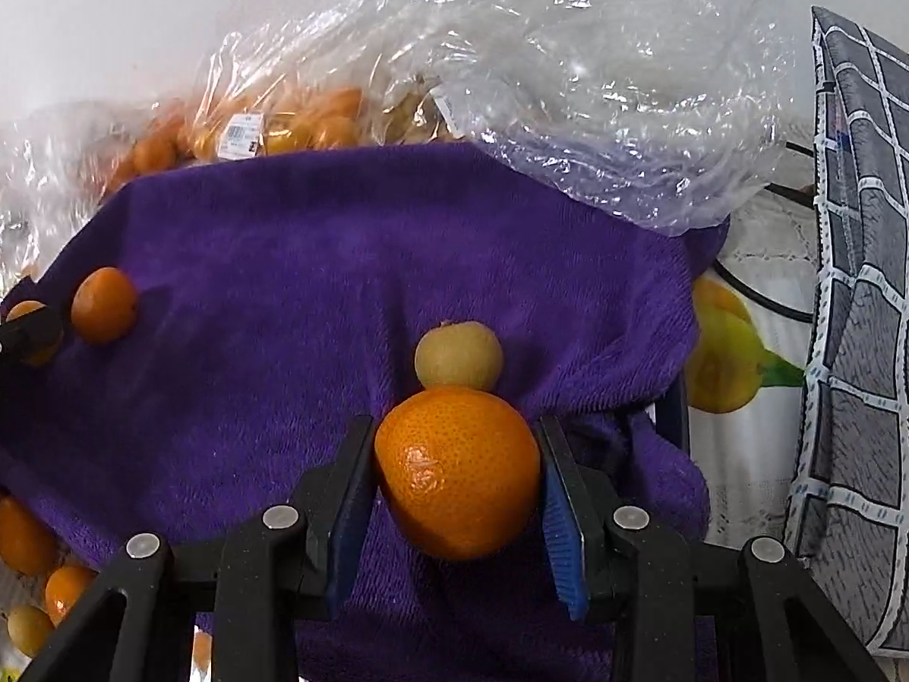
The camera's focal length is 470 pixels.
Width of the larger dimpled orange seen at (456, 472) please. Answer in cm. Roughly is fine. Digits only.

3

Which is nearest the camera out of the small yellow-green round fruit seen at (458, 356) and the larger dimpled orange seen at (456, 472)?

larger dimpled orange

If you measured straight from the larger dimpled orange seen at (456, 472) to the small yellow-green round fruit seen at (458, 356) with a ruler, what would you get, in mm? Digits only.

51

